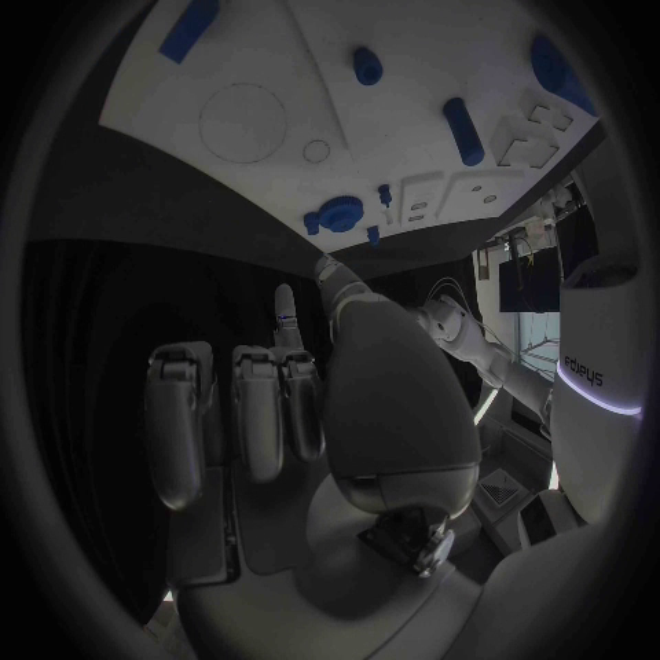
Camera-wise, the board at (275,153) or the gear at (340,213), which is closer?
The board
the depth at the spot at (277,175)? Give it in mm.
146 mm
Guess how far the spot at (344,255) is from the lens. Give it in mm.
427 mm
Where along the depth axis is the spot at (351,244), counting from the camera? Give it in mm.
359 mm
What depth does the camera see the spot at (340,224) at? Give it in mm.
226 mm
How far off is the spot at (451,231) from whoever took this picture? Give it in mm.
336 mm
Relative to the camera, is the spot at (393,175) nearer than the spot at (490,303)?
Yes
